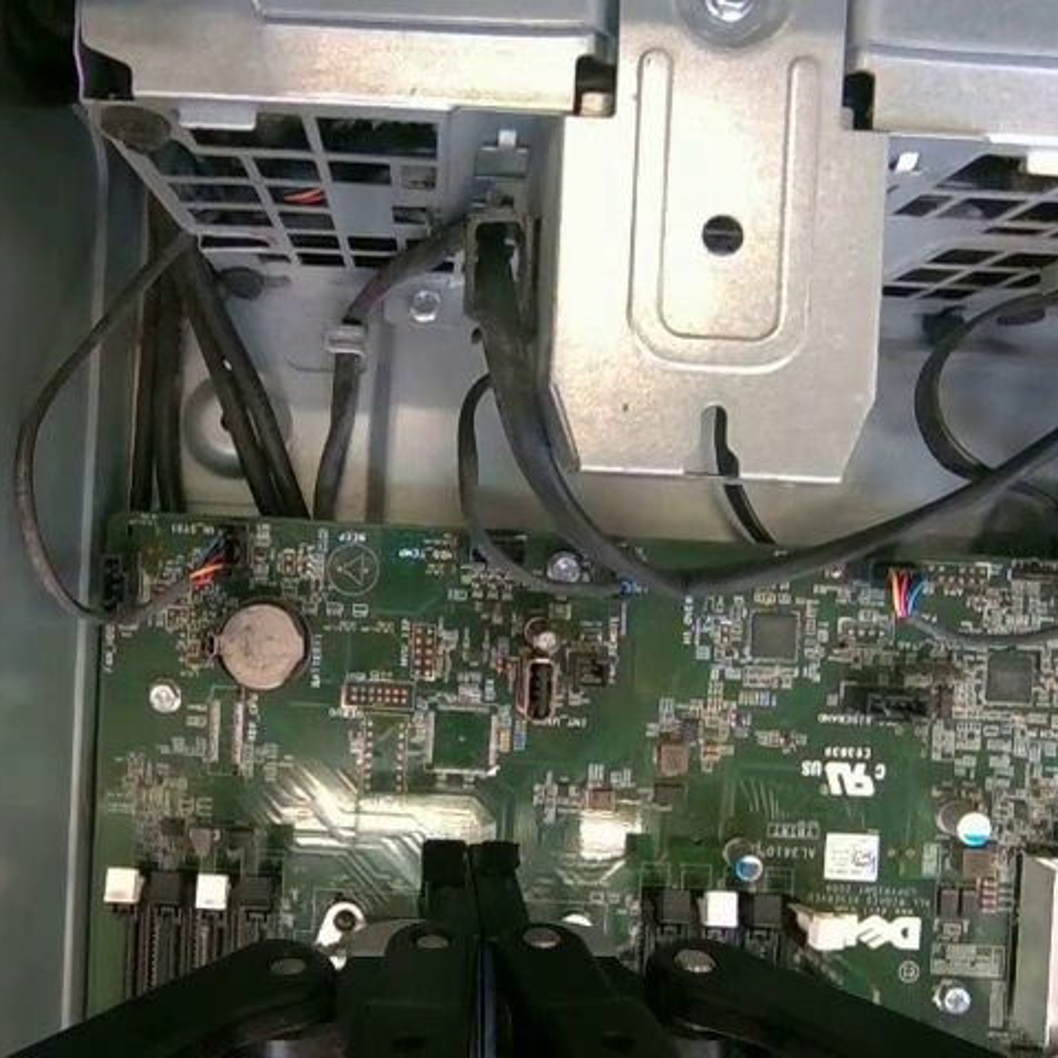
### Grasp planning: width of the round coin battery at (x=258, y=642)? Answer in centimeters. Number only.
2.2

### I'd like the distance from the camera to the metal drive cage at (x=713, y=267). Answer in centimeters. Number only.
12.8

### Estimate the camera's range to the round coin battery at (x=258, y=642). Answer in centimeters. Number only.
20.5

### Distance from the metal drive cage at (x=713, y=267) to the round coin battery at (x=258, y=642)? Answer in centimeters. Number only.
12.9

